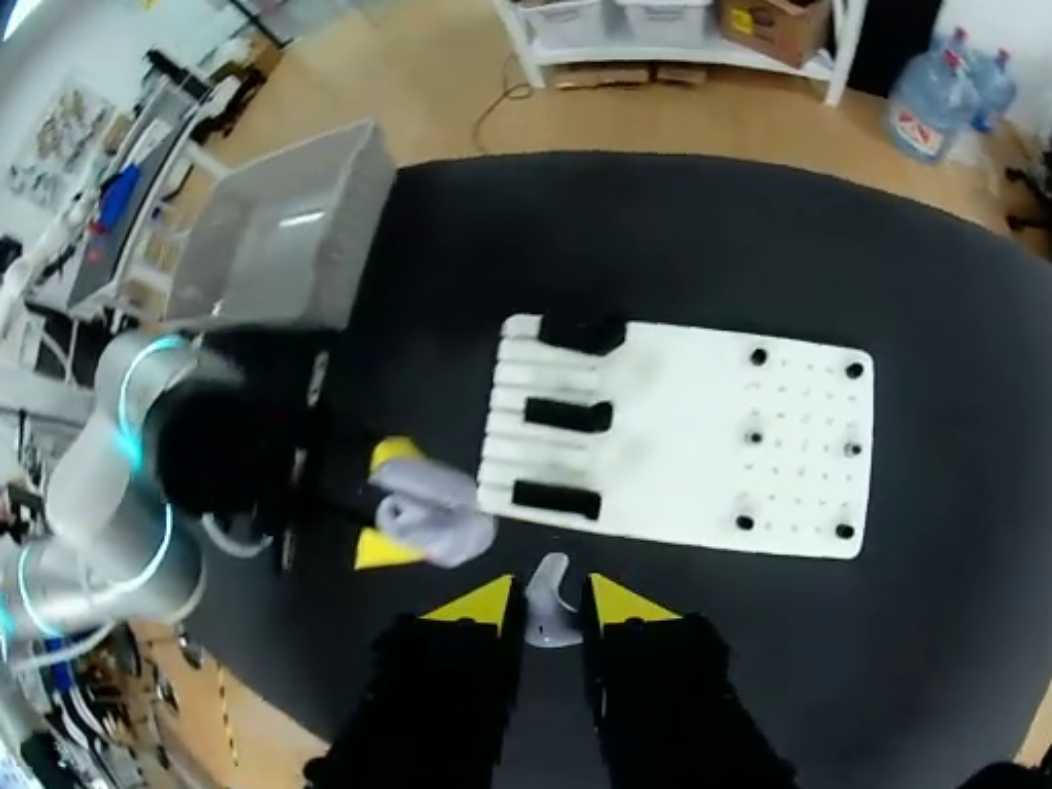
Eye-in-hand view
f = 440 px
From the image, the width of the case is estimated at 59 mm.
